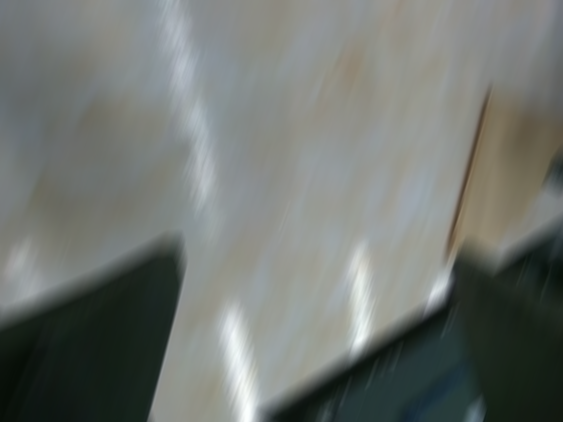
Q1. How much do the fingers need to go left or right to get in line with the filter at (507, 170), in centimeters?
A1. My estimate is 14 cm right.

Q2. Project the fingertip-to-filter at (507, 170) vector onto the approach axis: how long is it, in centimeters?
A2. 15 cm or so.

